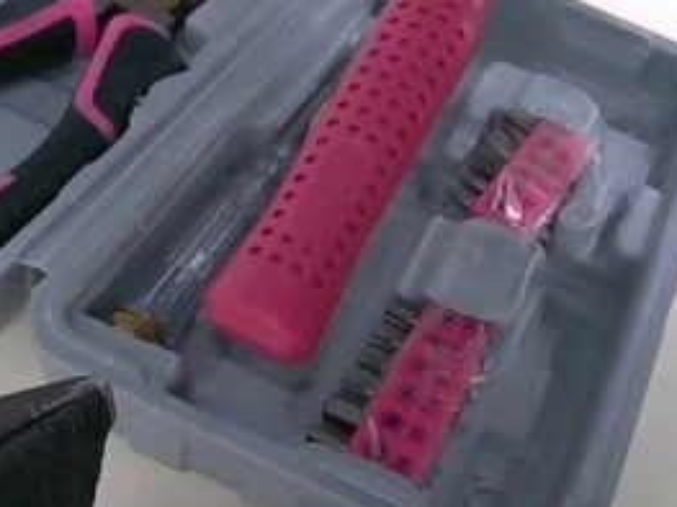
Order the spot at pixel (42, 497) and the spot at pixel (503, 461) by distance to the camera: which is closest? The spot at pixel (42, 497).
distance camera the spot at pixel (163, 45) 27.0 centimeters.
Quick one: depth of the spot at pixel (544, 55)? 31.3 centimeters.
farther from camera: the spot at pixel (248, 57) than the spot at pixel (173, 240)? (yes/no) Yes.
